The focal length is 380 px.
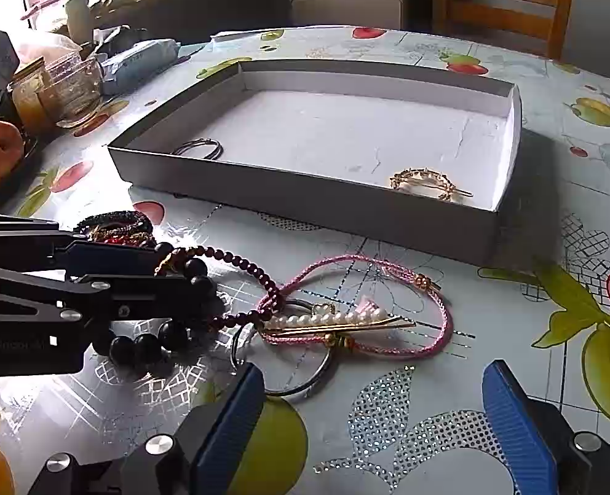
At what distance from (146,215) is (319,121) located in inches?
6.49

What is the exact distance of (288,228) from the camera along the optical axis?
0.227 metres

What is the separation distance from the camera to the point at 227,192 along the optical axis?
241 millimetres

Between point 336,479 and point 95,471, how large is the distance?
0.089m

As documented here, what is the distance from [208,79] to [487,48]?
408 millimetres

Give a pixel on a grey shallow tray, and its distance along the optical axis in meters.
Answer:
(313, 198), 0.207 meters

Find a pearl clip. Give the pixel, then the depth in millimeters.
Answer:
(363, 314), 154 millimeters

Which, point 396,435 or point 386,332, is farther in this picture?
point 386,332

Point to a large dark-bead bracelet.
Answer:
(147, 345)

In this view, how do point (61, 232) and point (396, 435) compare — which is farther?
point (61, 232)

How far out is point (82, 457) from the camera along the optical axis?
13.9 cm

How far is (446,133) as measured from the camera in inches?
11.00

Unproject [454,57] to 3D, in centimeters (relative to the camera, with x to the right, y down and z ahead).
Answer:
(19.1, -26.4, 43.9)

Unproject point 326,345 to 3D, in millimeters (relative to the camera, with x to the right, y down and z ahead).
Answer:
(9, 43, 162)

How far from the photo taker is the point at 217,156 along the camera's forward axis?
0.999 ft

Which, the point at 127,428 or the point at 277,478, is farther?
the point at 127,428

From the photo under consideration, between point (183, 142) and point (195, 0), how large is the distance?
3.656 feet

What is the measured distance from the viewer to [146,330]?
0.622 ft

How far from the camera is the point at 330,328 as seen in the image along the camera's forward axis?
0.159m

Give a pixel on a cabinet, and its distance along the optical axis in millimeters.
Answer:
[349, 11], 997 millimeters

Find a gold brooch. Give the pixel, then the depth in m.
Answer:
(427,182), 0.232 m

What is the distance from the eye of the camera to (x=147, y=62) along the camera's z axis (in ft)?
1.864
